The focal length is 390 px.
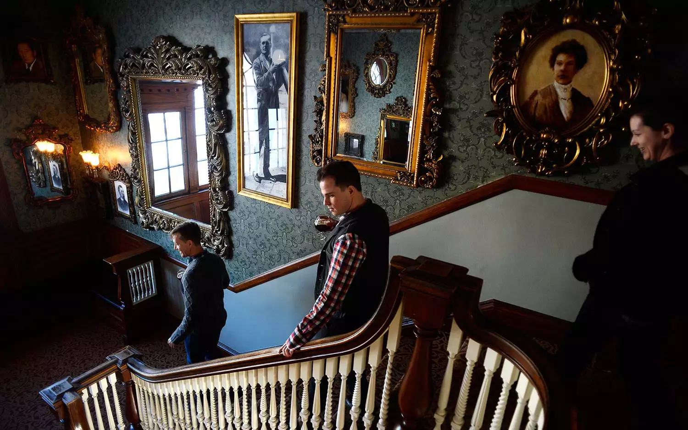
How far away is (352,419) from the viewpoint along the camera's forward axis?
1.38m

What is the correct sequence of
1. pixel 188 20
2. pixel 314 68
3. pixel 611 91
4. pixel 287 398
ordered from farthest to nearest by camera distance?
pixel 188 20 > pixel 314 68 > pixel 287 398 > pixel 611 91

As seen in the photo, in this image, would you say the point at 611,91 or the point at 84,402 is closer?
the point at 611,91

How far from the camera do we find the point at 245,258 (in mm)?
4020

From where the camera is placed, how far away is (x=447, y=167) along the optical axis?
2.63 m

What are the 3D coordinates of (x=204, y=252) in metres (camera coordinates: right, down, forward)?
(-0.98, 0.26, 2.72)

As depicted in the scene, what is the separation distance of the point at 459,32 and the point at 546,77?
1.94 ft

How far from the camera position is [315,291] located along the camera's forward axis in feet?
6.25

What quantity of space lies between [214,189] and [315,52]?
5.75 feet

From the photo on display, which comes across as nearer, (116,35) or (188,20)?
(188,20)

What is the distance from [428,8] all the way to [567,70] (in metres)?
0.92

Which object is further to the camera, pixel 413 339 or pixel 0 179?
pixel 0 179

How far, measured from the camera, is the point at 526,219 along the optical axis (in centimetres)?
236

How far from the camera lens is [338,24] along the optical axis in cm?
282

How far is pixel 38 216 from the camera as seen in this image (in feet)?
16.8

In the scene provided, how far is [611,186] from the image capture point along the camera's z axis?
2111 mm

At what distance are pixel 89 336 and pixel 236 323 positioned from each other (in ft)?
6.95

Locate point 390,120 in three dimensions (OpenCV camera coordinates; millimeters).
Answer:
(334, -676, 2771)

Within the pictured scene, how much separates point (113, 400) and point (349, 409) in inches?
148

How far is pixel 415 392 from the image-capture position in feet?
3.90

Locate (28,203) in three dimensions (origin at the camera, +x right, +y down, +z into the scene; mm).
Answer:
(-4074, -151, 4992)

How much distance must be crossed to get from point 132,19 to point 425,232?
3.87m

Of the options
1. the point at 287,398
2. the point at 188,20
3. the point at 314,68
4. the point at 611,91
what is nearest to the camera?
the point at 611,91
